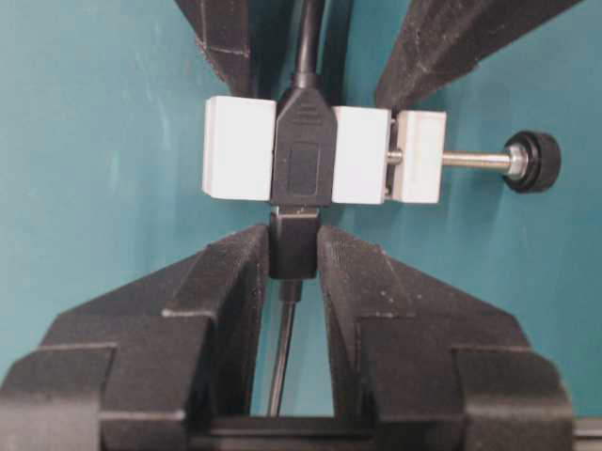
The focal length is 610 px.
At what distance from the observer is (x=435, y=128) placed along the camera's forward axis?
0.159 m

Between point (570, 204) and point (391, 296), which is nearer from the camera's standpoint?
point (391, 296)

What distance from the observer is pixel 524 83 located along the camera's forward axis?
18.5 cm

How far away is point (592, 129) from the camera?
0.193 metres

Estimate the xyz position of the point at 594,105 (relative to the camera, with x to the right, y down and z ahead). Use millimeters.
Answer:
(93, -41, 192)

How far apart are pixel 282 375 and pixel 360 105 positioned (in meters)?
0.081

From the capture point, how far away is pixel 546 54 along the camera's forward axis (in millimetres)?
186

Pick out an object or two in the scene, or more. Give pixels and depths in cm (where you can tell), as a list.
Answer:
- USB cable (294, 241)
- female connector (303, 162): 16.2 cm

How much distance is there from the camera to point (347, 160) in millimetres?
165

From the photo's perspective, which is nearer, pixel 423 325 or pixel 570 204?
pixel 423 325

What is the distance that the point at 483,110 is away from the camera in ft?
0.602

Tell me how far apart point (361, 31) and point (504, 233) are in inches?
3.00

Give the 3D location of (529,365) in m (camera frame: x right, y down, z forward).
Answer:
(0.029, 0.017, 0.077)

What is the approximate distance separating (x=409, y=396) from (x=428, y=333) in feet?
0.047

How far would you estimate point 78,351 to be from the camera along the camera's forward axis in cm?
7.8

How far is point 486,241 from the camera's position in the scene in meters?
0.190

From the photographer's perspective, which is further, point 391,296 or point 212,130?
point 212,130

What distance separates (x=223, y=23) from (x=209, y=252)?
0.044 metres
